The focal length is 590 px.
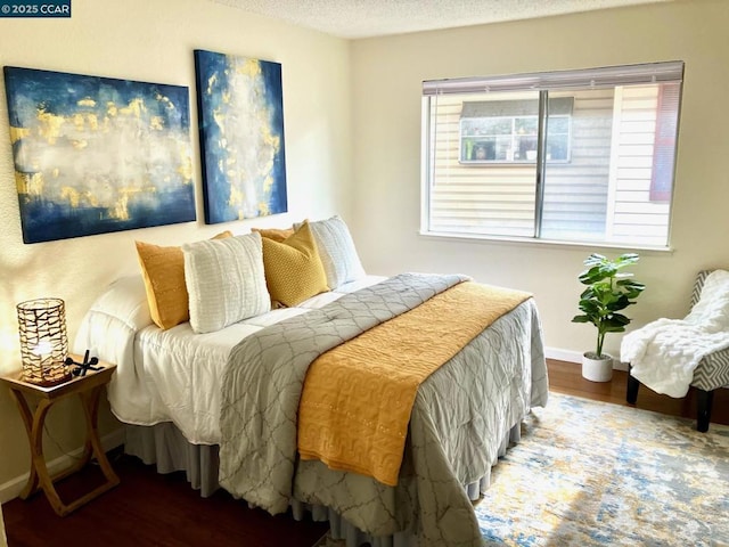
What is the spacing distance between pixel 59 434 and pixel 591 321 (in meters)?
3.13

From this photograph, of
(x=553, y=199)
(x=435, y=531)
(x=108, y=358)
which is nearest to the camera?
(x=435, y=531)

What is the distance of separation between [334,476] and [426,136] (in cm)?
309

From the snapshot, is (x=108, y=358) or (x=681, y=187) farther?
(x=681, y=187)

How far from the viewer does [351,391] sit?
2.10m

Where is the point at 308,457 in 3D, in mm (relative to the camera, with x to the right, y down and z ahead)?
(-207, 676, 2172)

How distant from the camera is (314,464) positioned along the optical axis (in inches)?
85.9

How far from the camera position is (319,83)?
172 inches

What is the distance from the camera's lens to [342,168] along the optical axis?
4.73m

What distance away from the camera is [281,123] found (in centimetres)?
399

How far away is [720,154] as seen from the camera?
140 inches

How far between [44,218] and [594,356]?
3.31 meters

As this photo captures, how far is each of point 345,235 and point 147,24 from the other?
159cm

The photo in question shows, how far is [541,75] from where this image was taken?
4.00 meters

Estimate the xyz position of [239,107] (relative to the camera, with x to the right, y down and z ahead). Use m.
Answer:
(-0.76, -1.01, 3.61)

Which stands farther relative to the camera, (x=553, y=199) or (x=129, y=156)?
(x=553, y=199)

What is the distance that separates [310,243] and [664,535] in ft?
7.15

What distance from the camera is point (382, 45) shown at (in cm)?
452

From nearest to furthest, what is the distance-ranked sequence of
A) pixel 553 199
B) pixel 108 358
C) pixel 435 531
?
pixel 435 531 < pixel 108 358 < pixel 553 199

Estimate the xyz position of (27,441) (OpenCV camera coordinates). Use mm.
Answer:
(-1520, 759, 2668)

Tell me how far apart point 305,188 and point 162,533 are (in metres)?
2.61

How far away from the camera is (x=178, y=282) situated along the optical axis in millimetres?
2734
